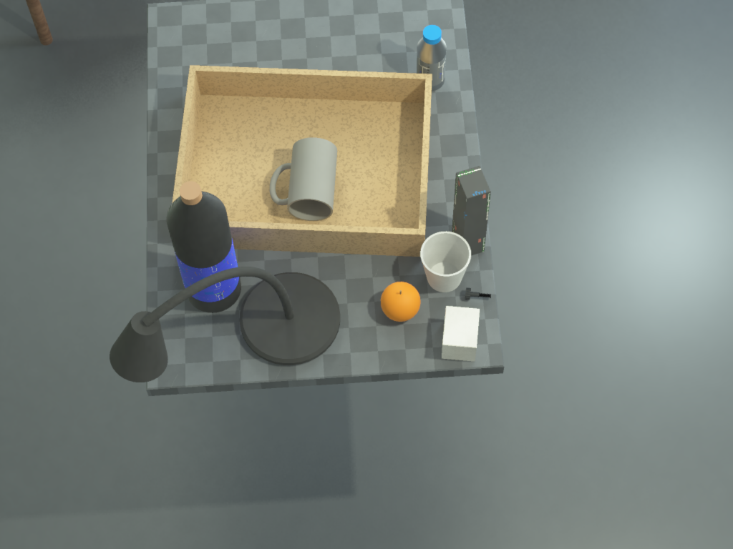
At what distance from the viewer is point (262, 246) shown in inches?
96.36

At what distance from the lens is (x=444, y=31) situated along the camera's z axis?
264.6cm

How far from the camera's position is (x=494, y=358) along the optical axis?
2.368 metres

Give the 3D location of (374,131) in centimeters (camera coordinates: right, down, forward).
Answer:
(1.4, -23.8, 255.3)

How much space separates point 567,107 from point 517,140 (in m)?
0.139

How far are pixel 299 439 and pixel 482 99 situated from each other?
0.874 m

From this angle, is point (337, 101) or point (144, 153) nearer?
point (337, 101)

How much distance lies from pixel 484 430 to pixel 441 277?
72.2 cm

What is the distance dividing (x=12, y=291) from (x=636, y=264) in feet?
4.213

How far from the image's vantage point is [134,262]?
124.99 inches

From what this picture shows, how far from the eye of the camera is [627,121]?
3.308 meters

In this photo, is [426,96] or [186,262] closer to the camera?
[186,262]

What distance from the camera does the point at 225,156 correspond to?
253.7 cm

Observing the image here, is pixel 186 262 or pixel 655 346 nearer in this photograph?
pixel 186 262

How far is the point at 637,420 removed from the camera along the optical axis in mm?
2999

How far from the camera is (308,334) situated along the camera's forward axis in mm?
2372

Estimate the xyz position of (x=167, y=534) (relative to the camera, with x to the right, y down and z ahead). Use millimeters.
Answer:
(-377, 494, 2912)
